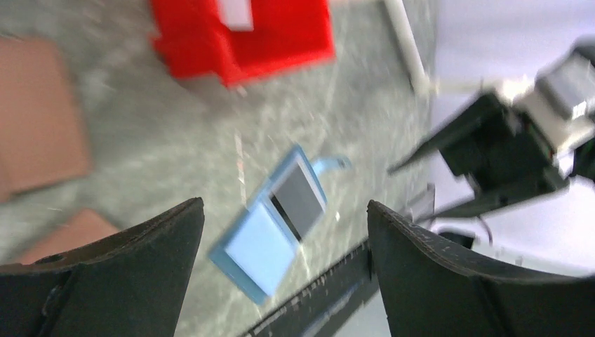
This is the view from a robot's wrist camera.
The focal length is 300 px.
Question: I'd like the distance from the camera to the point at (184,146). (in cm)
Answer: 24.8cm

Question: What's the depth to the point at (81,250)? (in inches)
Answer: 3.3in

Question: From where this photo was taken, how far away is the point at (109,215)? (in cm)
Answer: 21.1cm

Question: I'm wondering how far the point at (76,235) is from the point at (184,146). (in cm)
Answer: 9.8cm

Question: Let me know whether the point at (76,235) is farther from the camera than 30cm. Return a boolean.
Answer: false

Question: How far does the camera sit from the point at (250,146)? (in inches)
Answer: 11.9in

